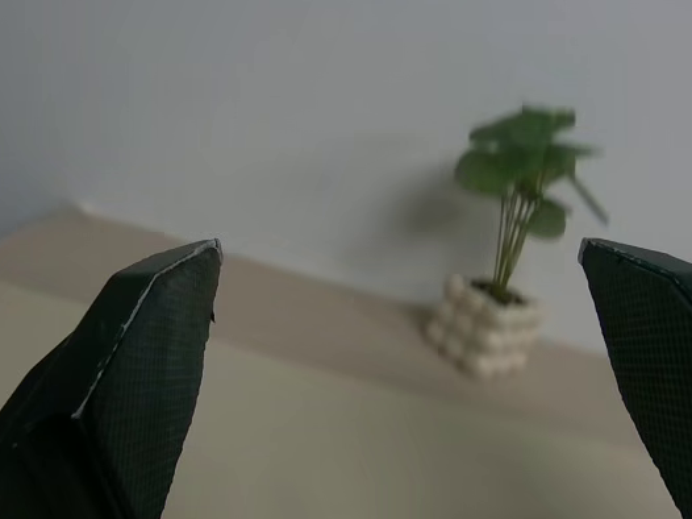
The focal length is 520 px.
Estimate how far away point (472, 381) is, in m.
0.511
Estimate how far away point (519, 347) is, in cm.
53.6
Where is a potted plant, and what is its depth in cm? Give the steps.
Pixel: (483, 326)
Edge pixels: (498, 373), (546, 107)
Size in pixels = √((546 - 498)² + (373 - 107)²) = 270 px
True size ≈ 26.6 cm
Depth = focal length × true size / size in pixels = 520 × 26.6 / 270 = 51.2 cm
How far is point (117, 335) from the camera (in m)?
0.063
